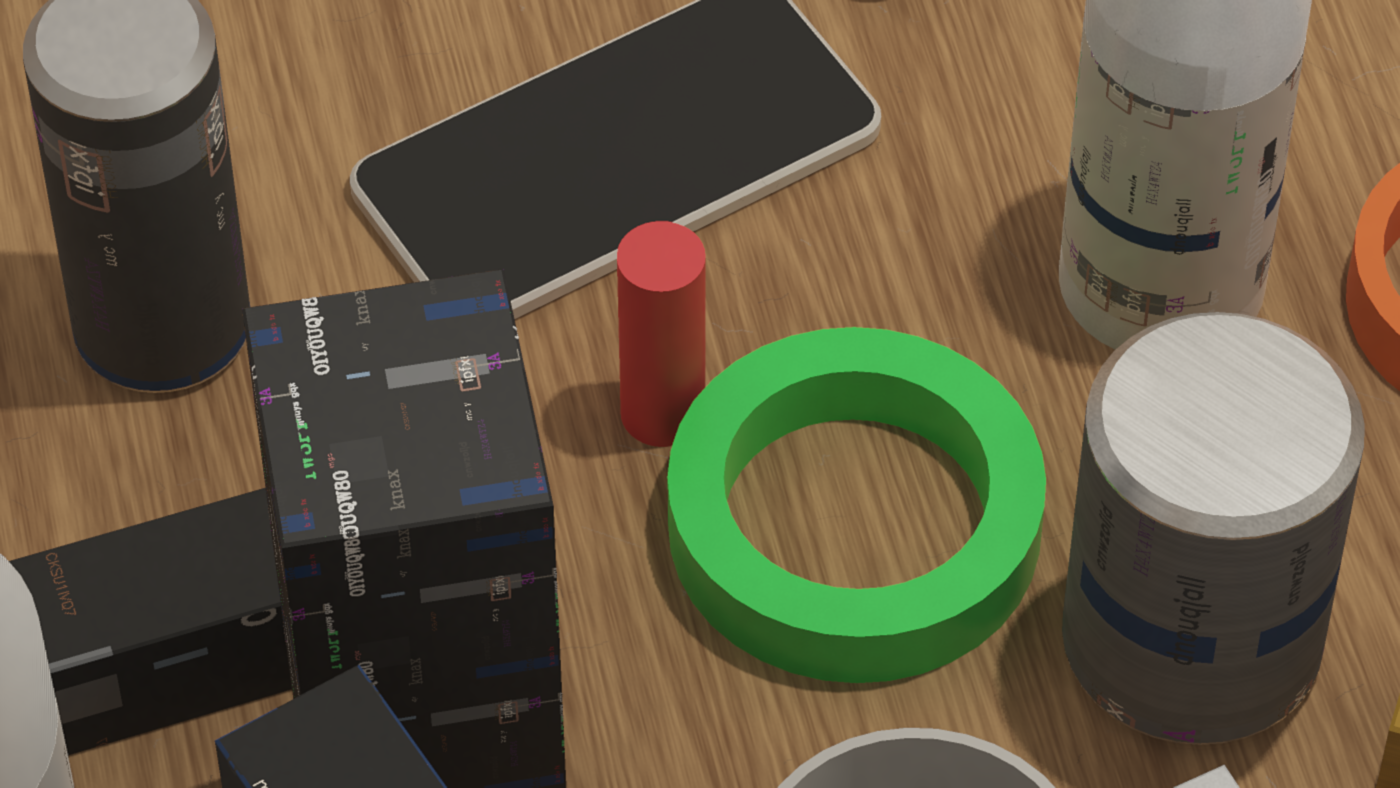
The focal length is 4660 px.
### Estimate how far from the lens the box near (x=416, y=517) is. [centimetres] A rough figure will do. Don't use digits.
one hundred ten centimetres

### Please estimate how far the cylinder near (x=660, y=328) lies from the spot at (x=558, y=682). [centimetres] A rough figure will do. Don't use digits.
eighteen centimetres

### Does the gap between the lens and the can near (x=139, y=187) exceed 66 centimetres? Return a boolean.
true

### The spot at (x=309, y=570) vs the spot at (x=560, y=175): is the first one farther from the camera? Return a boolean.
false

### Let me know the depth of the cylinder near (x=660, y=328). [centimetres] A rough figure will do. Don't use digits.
one hundred thirty-two centimetres

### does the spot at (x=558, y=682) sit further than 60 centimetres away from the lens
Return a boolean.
true

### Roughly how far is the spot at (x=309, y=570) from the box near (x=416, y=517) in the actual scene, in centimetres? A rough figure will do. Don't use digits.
three centimetres

